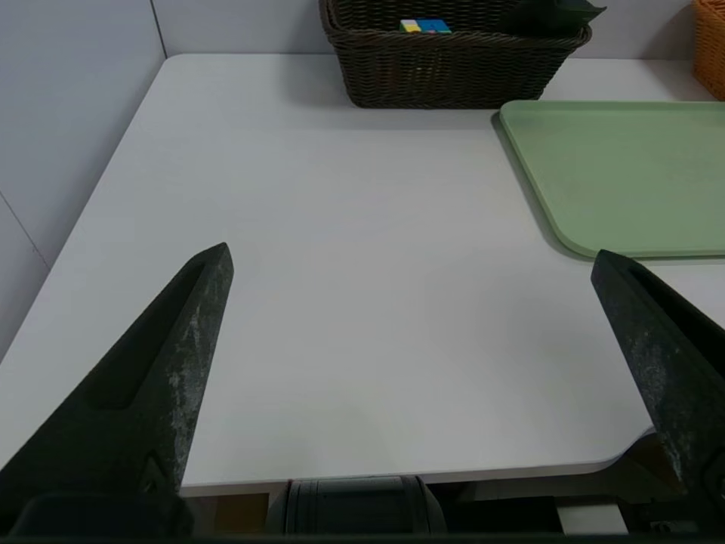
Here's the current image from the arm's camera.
Is it the surface at 142,454 or the surface at 331,213 that's closer to the camera?
A. the surface at 331,213
B. the surface at 142,454
B
I want to know how far the surface at 642,183 is from the camera.
A. 48.5 cm
B. 86.5 cm
C. 154.2 cm
D. 274.9 cm
A
So how far away from us is the surface at 661,415 in this picture?
A. 6.0 cm
B. 21.6 cm
C. 14.1 cm
D. 9.2 cm
D
For this image, determine the depth of the surface at 538,432.
A. 20.9 cm
B. 61.7 cm
C. 43.0 cm
D. 29.9 cm
D
